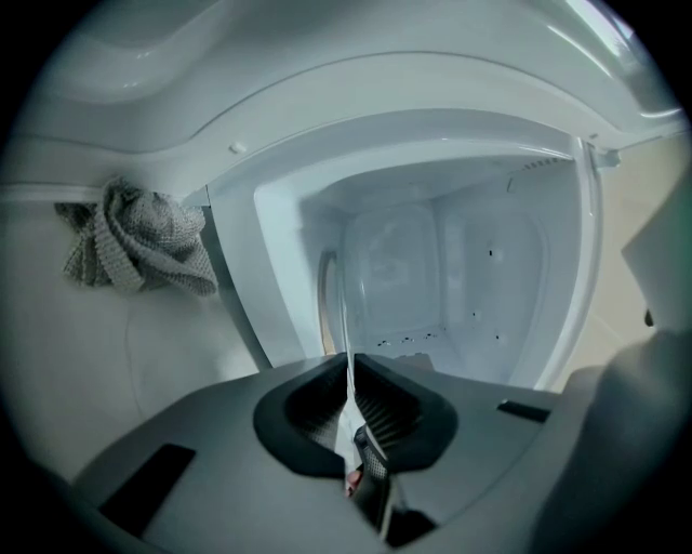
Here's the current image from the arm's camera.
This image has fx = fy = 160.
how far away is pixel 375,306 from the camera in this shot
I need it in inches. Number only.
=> 12.0
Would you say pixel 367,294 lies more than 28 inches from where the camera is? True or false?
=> false
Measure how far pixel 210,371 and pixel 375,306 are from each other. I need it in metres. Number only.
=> 0.270
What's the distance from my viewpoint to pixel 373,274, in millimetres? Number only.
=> 291
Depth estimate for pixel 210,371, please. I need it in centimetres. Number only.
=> 7.1
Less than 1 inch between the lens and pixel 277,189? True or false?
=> false
